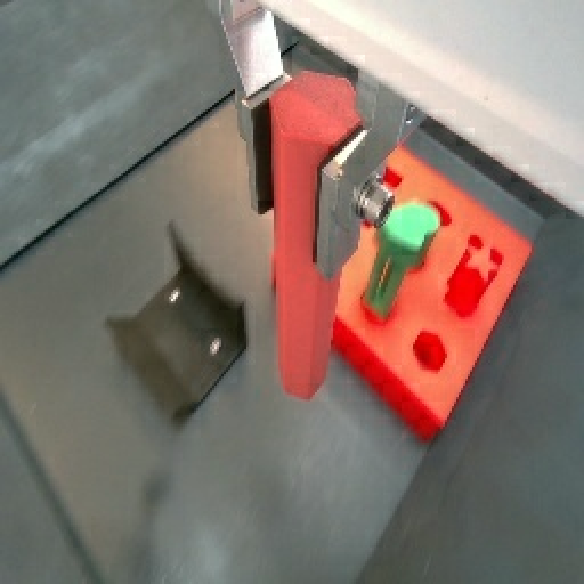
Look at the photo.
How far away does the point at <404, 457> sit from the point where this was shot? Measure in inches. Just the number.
14.9
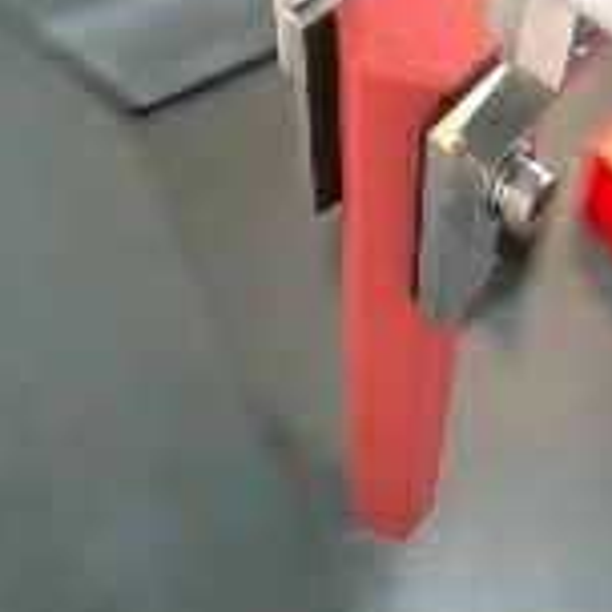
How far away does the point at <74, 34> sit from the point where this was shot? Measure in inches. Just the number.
22.6
